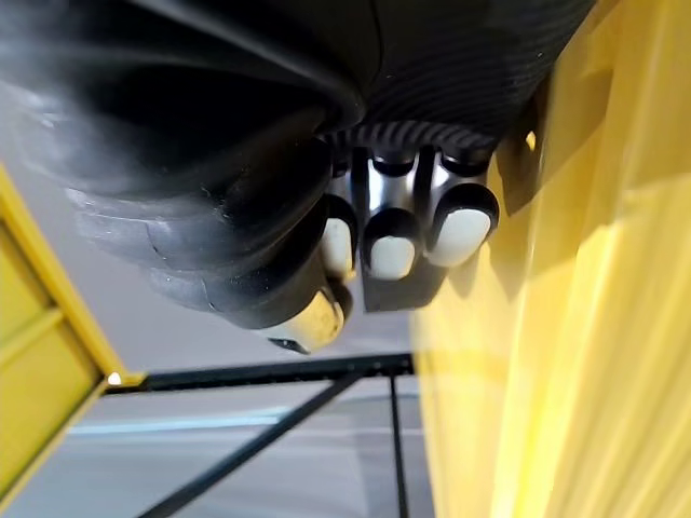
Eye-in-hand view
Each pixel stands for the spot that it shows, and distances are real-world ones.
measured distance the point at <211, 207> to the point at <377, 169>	6 cm
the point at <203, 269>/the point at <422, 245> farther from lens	The point at <422, 245>
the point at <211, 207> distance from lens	6 cm
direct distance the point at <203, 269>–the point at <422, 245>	7 cm
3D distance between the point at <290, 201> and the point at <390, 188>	5 cm
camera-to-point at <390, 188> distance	10 cm
